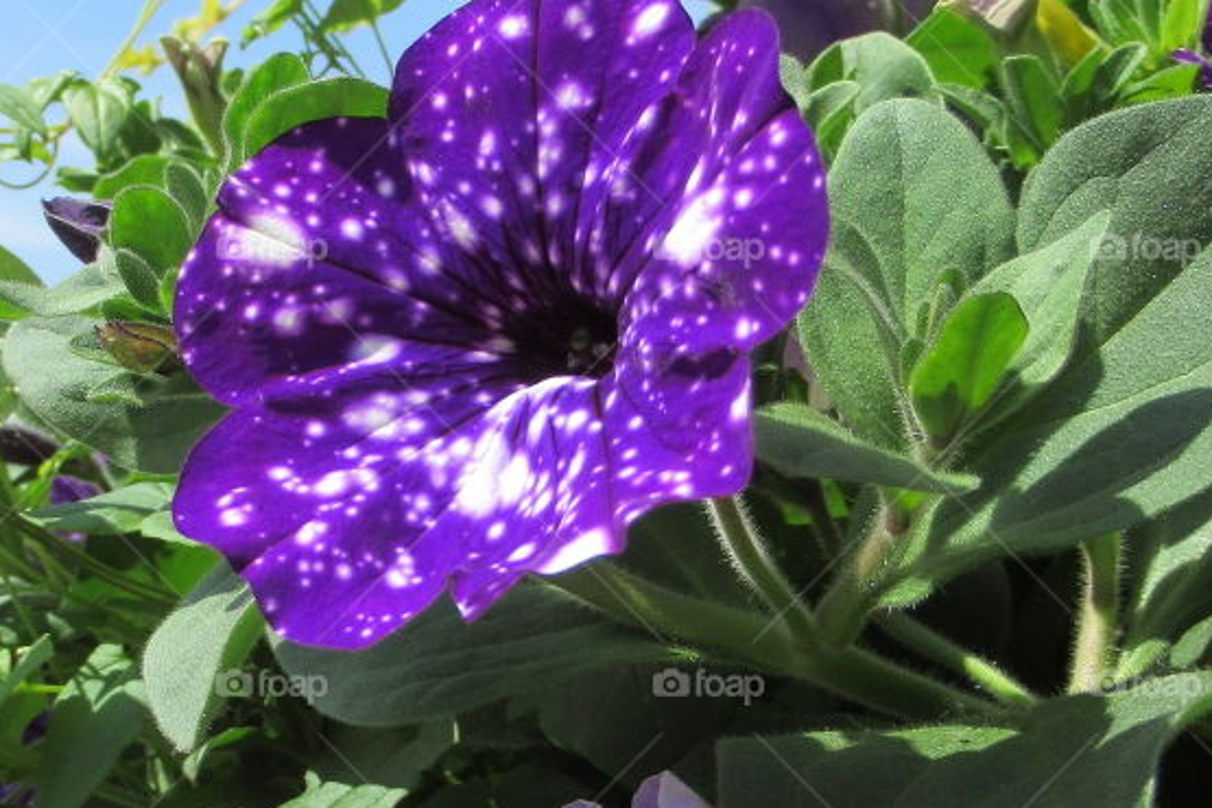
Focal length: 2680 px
(1) What is the true length of the purple petunia with white spots at pixel (498, 306), not its size in pixels? [inches]
Solution: 3.0
(2) I'd like the distance from the camera to the purple petunia with white spots at pixel (498, 306). [inches]
Solution: 10.9
